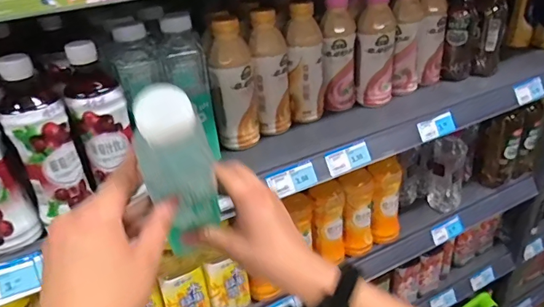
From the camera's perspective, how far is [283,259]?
38.8 centimetres

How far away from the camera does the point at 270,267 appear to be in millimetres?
390

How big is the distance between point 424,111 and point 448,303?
0.559 meters

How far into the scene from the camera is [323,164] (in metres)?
0.659

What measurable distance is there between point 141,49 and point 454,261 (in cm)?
96.2

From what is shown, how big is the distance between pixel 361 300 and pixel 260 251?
0.099m

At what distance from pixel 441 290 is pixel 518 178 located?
340 millimetres

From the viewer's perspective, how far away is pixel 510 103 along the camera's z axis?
84.3 centimetres

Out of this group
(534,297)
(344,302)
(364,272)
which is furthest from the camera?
(534,297)

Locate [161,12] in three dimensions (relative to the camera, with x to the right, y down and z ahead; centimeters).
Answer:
(-16.6, -21.3, 65.1)

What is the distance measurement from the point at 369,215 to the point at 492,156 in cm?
39.4

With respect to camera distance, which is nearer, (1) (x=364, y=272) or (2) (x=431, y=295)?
(1) (x=364, y=272)

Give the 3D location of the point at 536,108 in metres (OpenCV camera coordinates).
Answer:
(0.591, -0.100, 0.953)

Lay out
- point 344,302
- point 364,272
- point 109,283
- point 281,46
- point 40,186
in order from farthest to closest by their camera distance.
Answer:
point 364,272 > point 281,46 > point 40,186 > point 344,302 > point 109,283

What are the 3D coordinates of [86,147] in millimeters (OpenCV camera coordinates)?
(-220, -7, 512)

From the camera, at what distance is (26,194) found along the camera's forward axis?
0.507m

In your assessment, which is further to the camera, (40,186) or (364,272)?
(364,272)

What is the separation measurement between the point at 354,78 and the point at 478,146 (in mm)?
425

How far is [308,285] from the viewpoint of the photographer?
1.246 ft

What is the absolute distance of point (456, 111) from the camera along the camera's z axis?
85.3 cm

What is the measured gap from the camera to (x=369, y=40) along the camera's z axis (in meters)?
0.737

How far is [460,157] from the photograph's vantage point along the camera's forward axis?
0.907 metres

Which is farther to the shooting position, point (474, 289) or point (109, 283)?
point (474, 289)
